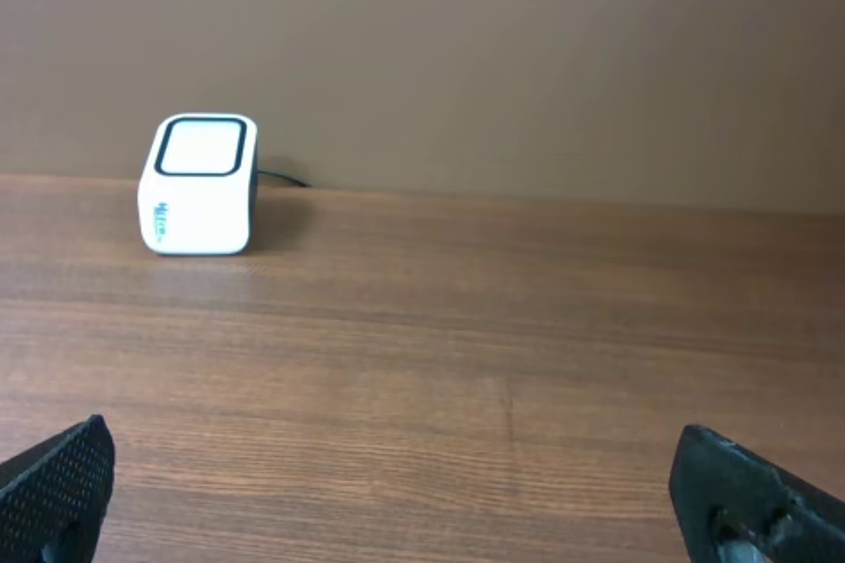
Operator: I need to know whether the white scanner is less than 30 inches from the hand's fingertips.
Robot: Yes
